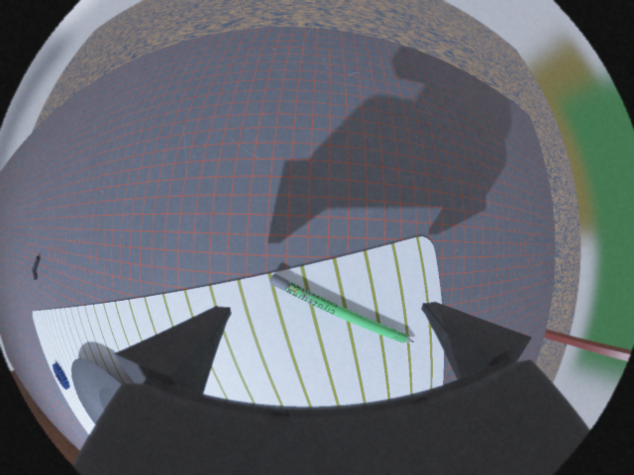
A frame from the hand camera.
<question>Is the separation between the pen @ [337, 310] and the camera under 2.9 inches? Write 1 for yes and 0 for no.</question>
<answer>0</answer>
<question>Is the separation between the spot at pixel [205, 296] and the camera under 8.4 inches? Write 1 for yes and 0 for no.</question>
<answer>1</answer>
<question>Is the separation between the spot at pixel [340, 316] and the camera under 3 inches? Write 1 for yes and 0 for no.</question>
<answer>0</answer>
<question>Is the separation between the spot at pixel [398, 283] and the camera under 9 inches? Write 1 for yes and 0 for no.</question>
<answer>1</answer>
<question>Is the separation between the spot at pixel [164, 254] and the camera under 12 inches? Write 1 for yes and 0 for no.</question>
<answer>1</answer>
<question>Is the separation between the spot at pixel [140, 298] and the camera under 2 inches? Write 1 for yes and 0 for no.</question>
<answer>0</answer>
